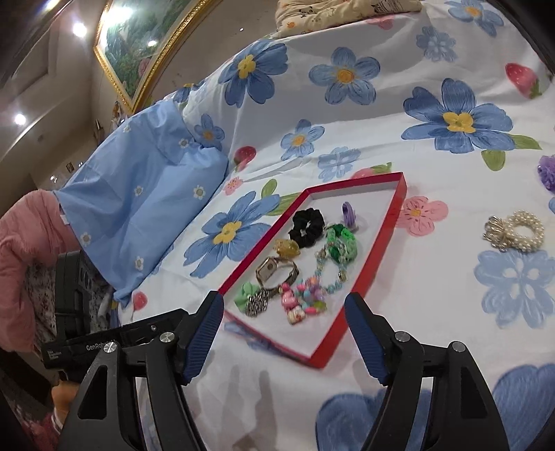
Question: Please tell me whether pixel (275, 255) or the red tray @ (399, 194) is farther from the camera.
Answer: pixel (275, 255)

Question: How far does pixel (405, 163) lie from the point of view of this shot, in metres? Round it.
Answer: about 0.32 m

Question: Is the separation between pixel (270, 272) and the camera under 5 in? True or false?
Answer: false

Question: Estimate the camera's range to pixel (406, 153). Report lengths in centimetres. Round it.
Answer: about 33 cm

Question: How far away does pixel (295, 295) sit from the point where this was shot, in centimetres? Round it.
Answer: about 25 cm

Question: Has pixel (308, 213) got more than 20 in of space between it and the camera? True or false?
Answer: false

